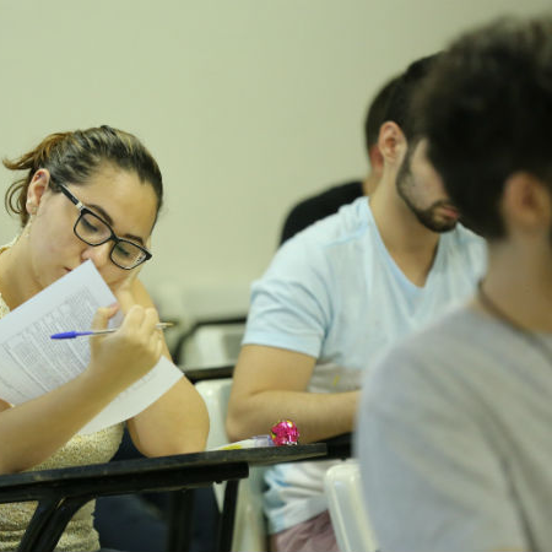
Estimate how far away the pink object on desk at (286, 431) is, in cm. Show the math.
Edge pixels: (269, 433), (299, 433)
Physical span: about 3.4 cm
Span in the image = 299 - 269 = 30 px
Focal length: about 4830 px
Depth = focal length * physical span / span in the image = 4830 * 3.4 / 30 = 547.4 cm
